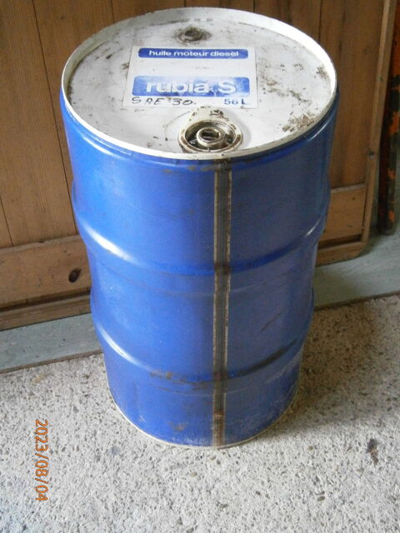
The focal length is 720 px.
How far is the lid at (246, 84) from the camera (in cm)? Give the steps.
Opposite edges: (60, 83), (336, 83)
Real span ≈ 37.8 cm
Apparent span = 336 - 60 = 276 px
Depth = focal length × real span / apparent span = 720 × 37.8 / 276 = 98.6 cm
